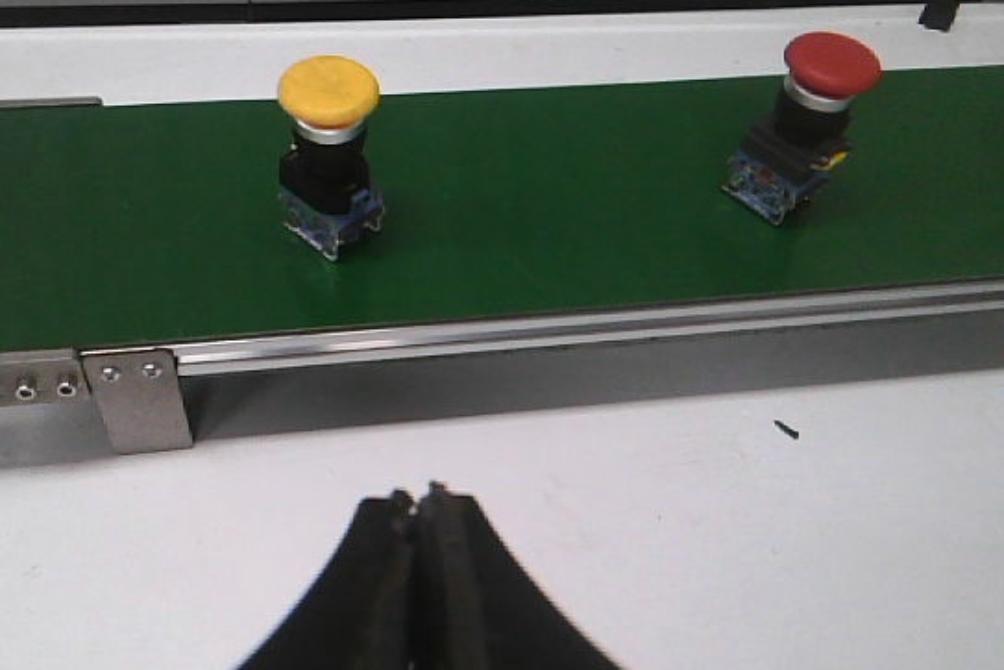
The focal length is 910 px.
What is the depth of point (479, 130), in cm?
45.0
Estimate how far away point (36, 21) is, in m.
0.60
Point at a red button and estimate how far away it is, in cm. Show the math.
Location: (834, 65)
Edge pixels: (788, 64), (879, 64)
Span in pixels = 879 - 788 = 91 px
Actual span ≈ 3.6 cm
Depth = focal length × actual span / span in pixels = 910 × 3.6 / 91 = 36.0 cm
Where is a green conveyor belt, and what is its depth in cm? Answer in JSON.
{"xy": [71, 226], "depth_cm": 39.1}
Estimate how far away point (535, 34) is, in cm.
63.6
